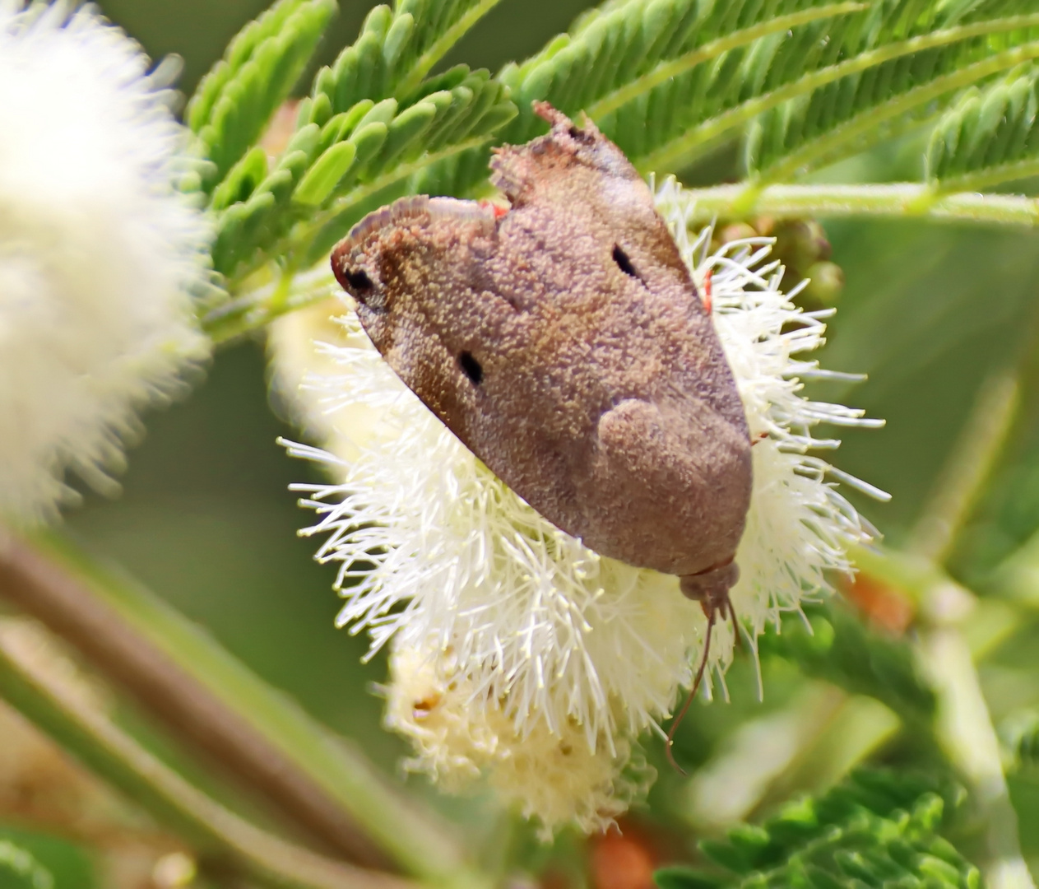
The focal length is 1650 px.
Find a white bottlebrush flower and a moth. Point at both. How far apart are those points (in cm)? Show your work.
White bottlebrush flower: pixel (535, 587), depth ≈ 4.7 cm
Moth: pixel (571, 352), depth ≈ 4.3 cm
Offset in the image plane ≈ 0.7 cm
Depth offset = 4.7 - 4.3 = 0.4 cm
Distance = √(offset in the image plane² + depth offset²) = √(0.7² + 0.4²) = 0.8 cm
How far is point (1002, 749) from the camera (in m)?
0.054
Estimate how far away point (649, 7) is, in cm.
4.7
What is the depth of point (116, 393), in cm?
4.8
